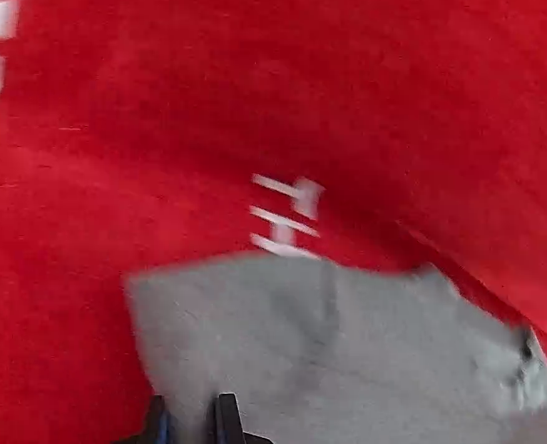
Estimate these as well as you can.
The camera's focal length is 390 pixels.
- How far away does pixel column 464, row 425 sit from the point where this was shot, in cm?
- 21 centimeters.
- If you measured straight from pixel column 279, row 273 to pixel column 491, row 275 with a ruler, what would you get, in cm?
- 18 centimeters.
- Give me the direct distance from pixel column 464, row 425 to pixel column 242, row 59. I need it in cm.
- 25 centimeters.
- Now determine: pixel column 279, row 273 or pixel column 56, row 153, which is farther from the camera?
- Pixel column 279, row 273.
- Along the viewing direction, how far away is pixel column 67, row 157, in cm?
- 16 centimeters.
